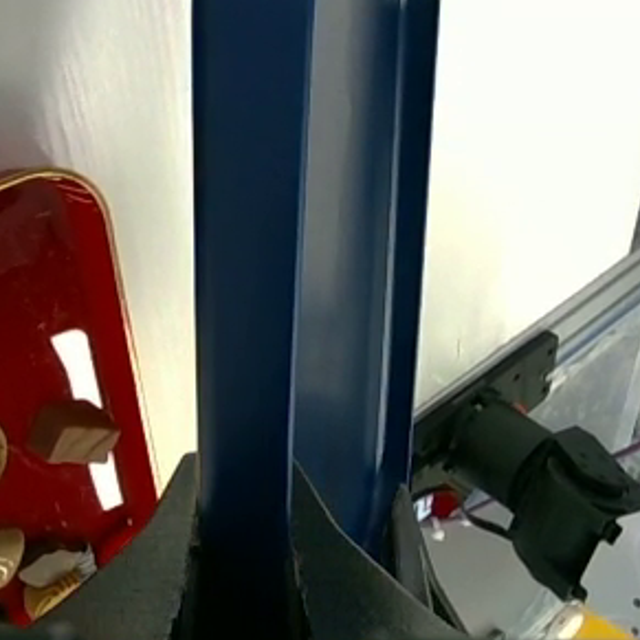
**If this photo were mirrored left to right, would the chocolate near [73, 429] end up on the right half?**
yes

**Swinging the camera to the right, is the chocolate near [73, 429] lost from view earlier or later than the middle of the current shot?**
earlier

